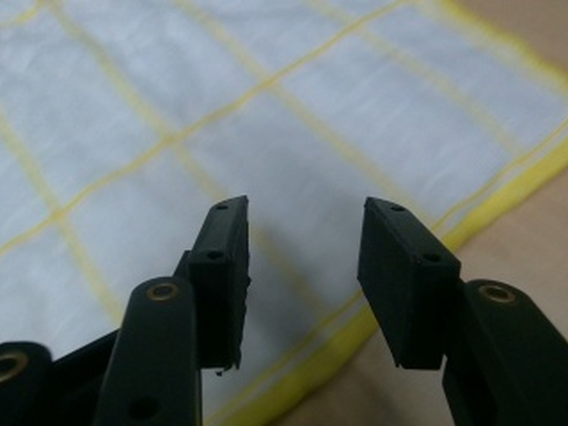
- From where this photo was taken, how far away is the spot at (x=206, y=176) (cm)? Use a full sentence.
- From the viewpoint of this photo, the spot at (x=206, y=176) is 17.9 centimetres away.
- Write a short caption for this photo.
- Open gripper above a checked cloth
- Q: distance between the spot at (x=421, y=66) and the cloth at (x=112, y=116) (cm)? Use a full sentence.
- The distance of the spot at (x=421, y=66) from the cloth at (x=112, y=116) is about 16.0 centimetres.
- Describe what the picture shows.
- A dark two-jawed gripper is open over a white cloth with yellow lines and a yellow border, lying on a tan surface.
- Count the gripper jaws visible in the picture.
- There are two gripper jaws.
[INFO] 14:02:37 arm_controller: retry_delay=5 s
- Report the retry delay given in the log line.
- The retry delay is 5 s.
